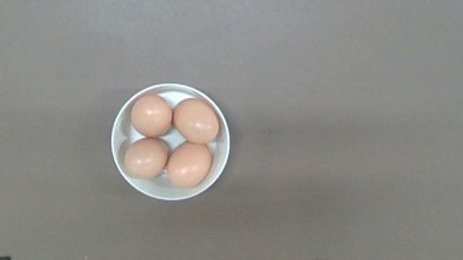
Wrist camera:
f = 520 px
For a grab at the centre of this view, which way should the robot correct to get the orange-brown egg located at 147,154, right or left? Left.
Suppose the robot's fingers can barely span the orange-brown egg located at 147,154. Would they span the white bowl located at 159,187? No.
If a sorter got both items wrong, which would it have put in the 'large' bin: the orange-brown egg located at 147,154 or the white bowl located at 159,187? The orange-brown egg.
